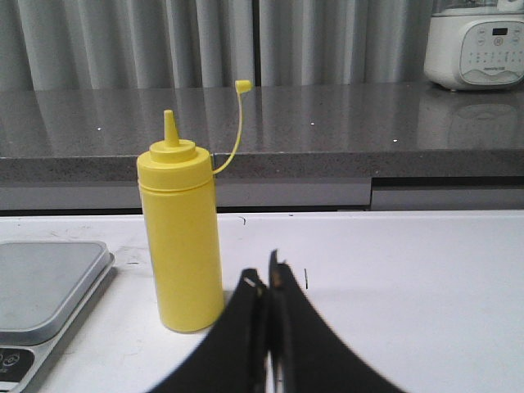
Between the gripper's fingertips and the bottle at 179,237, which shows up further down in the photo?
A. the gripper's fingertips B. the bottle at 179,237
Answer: A
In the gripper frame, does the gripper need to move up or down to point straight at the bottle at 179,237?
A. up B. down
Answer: B
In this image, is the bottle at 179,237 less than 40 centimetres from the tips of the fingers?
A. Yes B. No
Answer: A
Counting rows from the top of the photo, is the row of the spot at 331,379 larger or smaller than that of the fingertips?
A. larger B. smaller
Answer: A
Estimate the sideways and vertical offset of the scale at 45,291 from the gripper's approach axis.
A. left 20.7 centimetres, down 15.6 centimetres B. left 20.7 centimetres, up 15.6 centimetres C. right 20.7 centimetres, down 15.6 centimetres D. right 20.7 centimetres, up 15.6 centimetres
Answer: A
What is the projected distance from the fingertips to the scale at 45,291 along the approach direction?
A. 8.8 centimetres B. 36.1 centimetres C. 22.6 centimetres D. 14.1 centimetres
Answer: C
